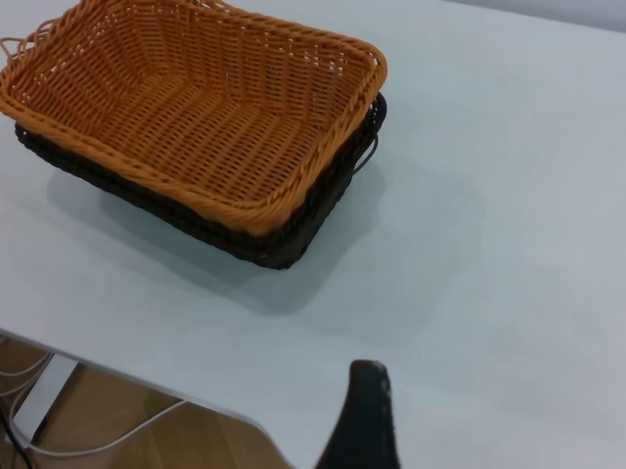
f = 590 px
If I'm looking through this camera, how far away is pixel (112, 307), in inches?
20.3
Give me the direct distance from pixel (155, 335) to pixel (485, 34). In inches, please.
19.0
So how far away from us is the brown basket near (195, 107) in this picture, in inches?
24.0
